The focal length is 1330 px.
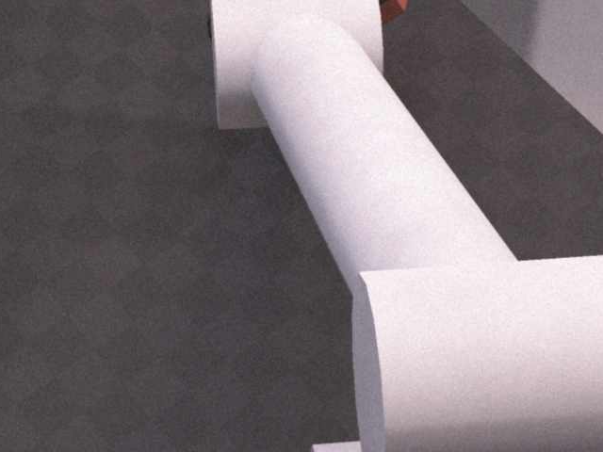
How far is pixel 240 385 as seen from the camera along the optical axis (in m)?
0.91

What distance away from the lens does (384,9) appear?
88.9cm

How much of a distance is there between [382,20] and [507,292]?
50.3 cm

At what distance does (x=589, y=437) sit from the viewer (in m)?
0.41

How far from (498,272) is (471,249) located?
1.21 inches

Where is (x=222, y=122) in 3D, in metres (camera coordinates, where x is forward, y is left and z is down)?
(0.682, 0.040, -0.053)

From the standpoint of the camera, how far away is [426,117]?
1017 mm

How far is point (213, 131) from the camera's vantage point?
1004 mm

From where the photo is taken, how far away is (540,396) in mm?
401

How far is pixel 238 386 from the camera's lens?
0.91 m

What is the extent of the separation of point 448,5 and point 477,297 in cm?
68.8

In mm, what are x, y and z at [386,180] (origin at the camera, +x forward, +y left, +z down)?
(504, -32, -17)

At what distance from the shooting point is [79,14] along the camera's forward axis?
41.39 inches

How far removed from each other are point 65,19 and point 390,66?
259 mm

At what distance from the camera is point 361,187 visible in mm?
509

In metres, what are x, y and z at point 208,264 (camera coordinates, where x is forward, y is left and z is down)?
(0.950, 0.066, 0.027)
